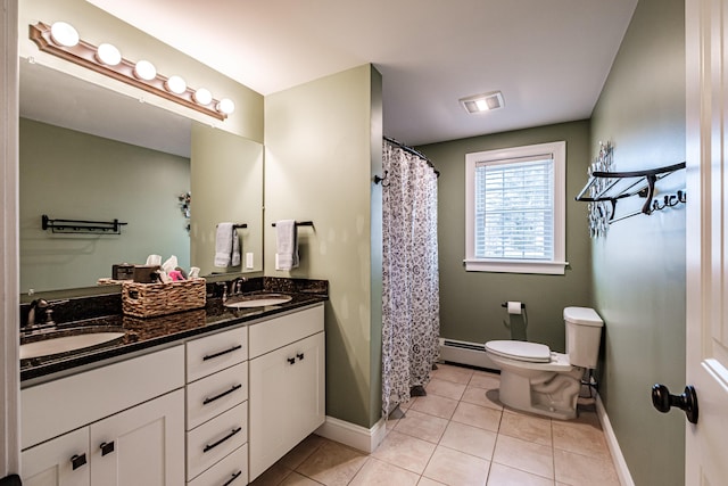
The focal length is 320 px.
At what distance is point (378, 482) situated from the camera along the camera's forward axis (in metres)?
1.67

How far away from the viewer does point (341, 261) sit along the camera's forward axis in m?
2.02

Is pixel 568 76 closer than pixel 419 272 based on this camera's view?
Yes

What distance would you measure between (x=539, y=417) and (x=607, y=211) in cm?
153

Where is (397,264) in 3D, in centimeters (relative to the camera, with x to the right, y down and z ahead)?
(25, 16, 232)

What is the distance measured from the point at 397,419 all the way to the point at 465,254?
1734 mm

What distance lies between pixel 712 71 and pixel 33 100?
2162mm

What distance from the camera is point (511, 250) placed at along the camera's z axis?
3096 millimetres

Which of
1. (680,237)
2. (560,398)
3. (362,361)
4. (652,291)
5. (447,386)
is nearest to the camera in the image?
(680,237)

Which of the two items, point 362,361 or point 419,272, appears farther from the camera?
point 419,272

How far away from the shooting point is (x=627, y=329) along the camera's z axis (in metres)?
1.60

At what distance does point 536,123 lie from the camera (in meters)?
2.86

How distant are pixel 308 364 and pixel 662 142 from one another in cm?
194

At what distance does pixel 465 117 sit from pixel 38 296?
294 centimetres

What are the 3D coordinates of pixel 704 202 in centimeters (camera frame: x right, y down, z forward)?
(66, -8, 61)

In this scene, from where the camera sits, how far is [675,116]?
1062 millimetres

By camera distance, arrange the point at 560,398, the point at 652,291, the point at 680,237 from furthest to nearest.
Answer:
the point at 560,398 > the point at 652,291 > the point at 680,237

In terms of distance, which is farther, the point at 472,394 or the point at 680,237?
the point at 472,394

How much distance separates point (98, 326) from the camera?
4.43ft

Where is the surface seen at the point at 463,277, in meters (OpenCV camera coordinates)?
(1.04, 0.36, 3.30)

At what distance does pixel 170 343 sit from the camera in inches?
46.5

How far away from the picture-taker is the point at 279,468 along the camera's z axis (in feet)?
5.82

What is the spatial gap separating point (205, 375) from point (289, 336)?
51cm
